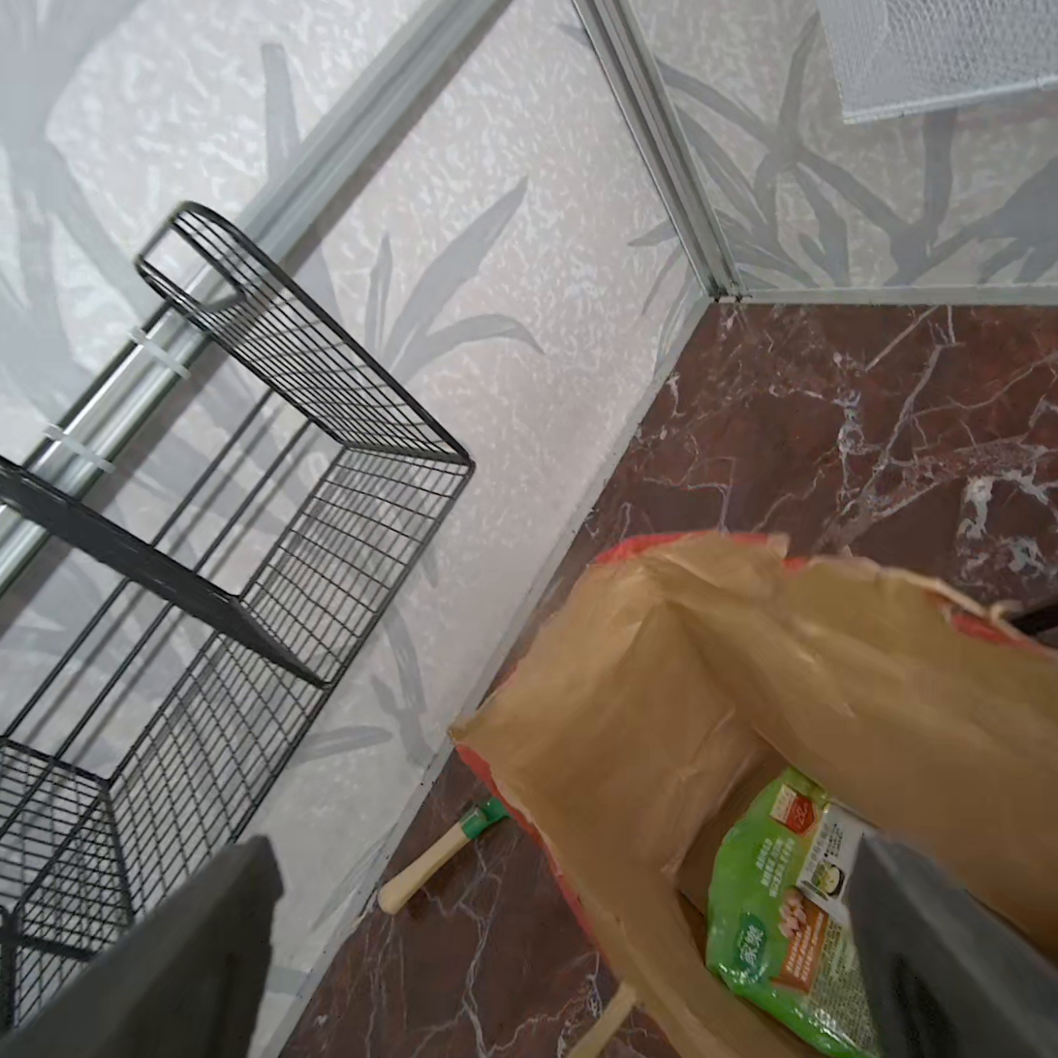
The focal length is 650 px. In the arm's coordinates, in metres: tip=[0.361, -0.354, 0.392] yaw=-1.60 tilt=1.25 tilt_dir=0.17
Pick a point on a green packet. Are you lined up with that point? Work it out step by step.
Green packet: at (780, 943)
Where the gripper would land if lowered straight down: (923, 1052)
Error right in the image: about -0.055 m
Error up in the image: about 0.046 m
Image right, in the arm's axes = (cos(yaw), sin(yaw)) = (cos(-1.60), sin(-1.60)) = (-0.029, -1.000)
Image up, in the arm's axes = (-sin(yaw), cos(yaw)) = (1.000, -0.029)
Move = error right * image right + error up * image up = -0.055 * (-0.029, -1.000) + 0.046 * (1.000, -0.029) = (0.048, 0.054) m
Target = tip + move = (0.361, -0.354) + (0.048, 0.054) = (0.409, -0.300) m
Distance to move = sqrt(0.048^2 + 0.054^2) = 0.072 m
Lined up (within 0.02 m)? 0.072 >= 0.02, so no
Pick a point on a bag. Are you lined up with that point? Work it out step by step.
Bag: at (715, 665)
Where the gripper would land if lowered straight down: (923, 1052)
Error right in the image: about -0.035 m
Error up in the image: about 0.153 m
Image right, in the arm's axes = (cos(yaw), sin(yaw)) = (cos(-1.60), sin(-1.60)) = (-0.029, -1.000)
Image up, in the arm's axes = (-sin(yaw), cos(yaw)) = (1.000, -0.029)
Move = error right * image right + error up * image up = -0.035 * (-0.029, -1.000) + 0.153 * (1.000, -0.029) = (0.154, 0.031) m
Target = tip + move = (0.361, -0.354) + (0.154, 0.031) = (0.515, -0.323) m
Distance to move = sqrt(0.154^2 + 0.031^2) = 0.157 m
Lined up (within 0.02 m)? 0.157 >= 0.02, so no
